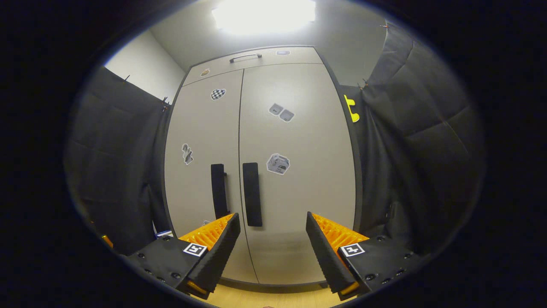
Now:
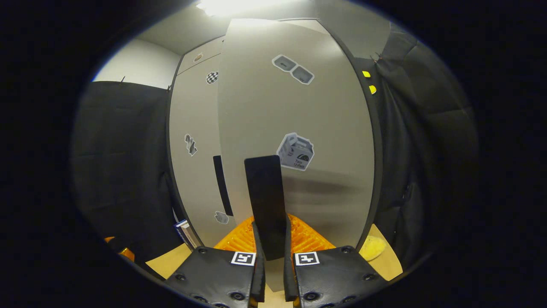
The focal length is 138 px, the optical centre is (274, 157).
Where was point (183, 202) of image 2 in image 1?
[169, 210]
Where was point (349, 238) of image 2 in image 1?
hidden
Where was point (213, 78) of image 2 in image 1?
[218, 95]
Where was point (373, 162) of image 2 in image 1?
[353, 174]
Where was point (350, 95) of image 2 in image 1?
[333, 119]
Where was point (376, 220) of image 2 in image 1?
hidden
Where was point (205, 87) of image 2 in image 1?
[209, 102]
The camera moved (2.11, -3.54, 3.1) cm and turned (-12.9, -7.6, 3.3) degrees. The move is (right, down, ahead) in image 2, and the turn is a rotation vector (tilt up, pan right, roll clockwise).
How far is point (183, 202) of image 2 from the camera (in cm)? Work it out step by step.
Match in image 1: (169, 210)
Lens distortion: too large to triangulate
Estimated depth ≈ 33.9 cm
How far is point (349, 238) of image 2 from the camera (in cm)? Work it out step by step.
Match in image 1: hidden, so can't triangulate
Estimated depth ≈ 21.6 cm
